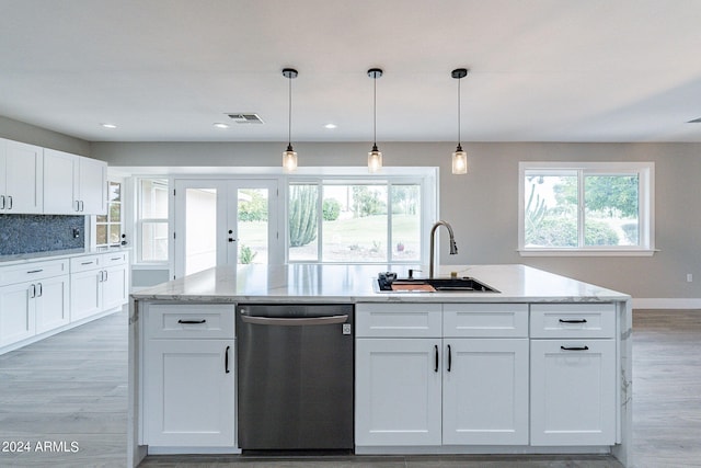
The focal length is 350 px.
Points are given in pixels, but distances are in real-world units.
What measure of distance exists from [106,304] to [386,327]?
4342 millimetres

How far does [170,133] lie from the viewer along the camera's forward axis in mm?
4496

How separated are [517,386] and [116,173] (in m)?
6.29

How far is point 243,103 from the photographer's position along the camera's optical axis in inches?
134

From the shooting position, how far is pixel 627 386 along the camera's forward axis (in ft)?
5.81

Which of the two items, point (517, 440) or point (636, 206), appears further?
point (636, 206)

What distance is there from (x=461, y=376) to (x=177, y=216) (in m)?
5.34

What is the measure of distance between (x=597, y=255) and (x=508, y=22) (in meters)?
4.30

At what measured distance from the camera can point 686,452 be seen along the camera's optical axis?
6.40 ft

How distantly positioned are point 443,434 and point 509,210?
387 cm

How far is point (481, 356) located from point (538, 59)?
2108mm

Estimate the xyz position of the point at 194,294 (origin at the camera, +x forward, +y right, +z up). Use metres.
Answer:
(1.80, -0.81, -0.31)

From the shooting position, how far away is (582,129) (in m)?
4.31

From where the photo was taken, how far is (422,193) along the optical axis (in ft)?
19.6

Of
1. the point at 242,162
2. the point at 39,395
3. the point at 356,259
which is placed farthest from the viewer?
the point at 356,259

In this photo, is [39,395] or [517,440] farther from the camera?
[39,395]

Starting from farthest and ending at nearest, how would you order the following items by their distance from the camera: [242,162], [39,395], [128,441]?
[242,162], [39,395], [128,441]

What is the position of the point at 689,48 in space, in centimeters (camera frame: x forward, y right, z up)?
(233, 227, 124)

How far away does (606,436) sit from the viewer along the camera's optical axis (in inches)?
71.3

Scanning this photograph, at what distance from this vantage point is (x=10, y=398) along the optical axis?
8.19ft

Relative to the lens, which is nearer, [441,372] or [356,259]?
[441,372]

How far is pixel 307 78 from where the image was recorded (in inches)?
110

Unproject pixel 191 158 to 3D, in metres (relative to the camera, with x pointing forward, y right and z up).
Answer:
(4.96, -2.27, 1.08)
